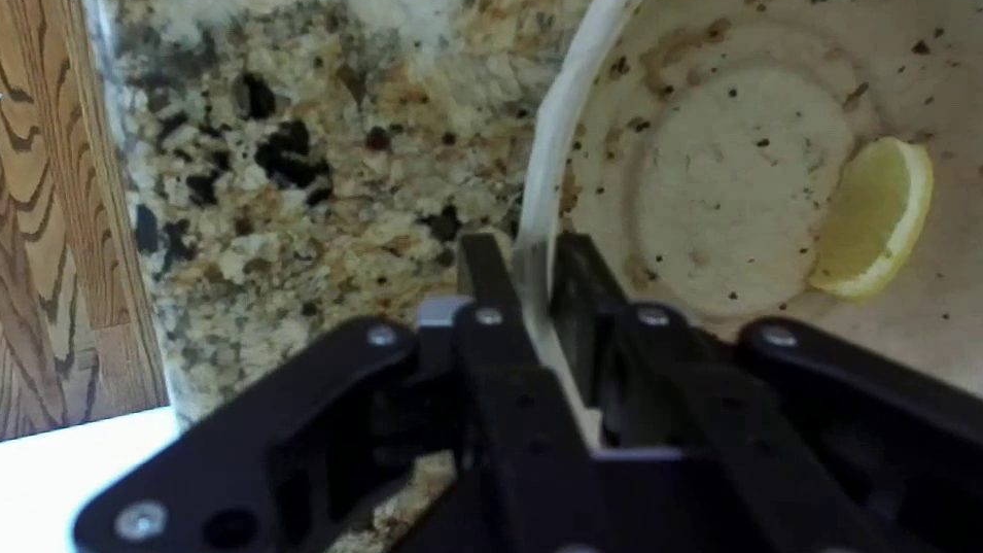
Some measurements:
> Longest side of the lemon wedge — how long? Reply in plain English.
It's about 0.053 m long.
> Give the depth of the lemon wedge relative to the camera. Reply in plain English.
It's roughly 0.242 m from the lens.
